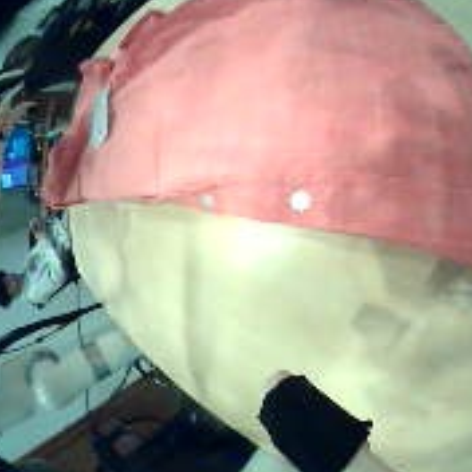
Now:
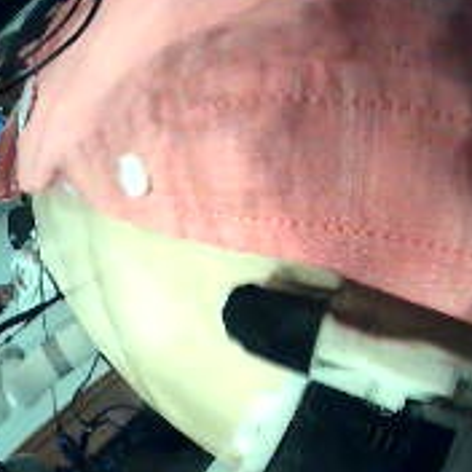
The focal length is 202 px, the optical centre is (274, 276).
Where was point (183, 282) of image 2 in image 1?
[299, 260]
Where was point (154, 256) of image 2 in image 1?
[277, 246]
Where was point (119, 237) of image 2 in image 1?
[240, 236]
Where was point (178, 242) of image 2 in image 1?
[301, 237]
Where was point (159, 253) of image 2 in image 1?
[283, 244]
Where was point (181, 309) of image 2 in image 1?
[291, 279]
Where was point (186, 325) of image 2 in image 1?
[292, 290]
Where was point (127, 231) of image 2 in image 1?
[252, 232]
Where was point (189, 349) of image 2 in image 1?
[287, 310]
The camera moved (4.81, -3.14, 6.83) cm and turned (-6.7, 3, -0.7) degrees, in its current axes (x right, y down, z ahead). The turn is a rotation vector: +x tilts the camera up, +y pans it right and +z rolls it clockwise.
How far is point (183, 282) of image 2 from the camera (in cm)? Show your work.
Match in image 1: (299, 260)
Lens distortion: too large to triangulate
Estimated depth ≈ 7.9 cm
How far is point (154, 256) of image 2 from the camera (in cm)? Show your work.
Match in image 1: (277, 246)
Lens distortion: too large to triangulate
Estimated depth ≈ 8.2 cm
